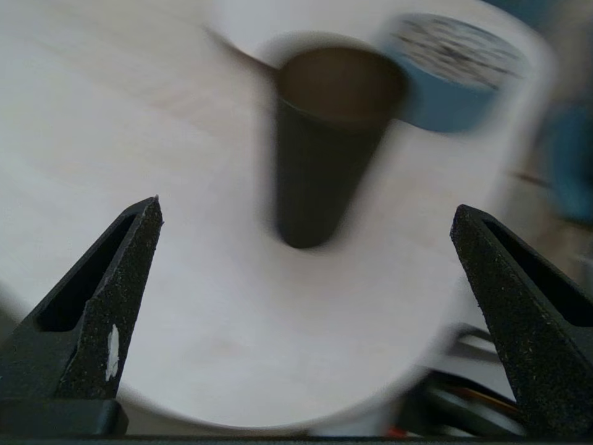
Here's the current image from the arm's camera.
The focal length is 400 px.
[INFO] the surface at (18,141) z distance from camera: 33.0 cm
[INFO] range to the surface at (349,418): 22.5 cm
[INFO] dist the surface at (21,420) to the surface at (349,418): 19.7 cm
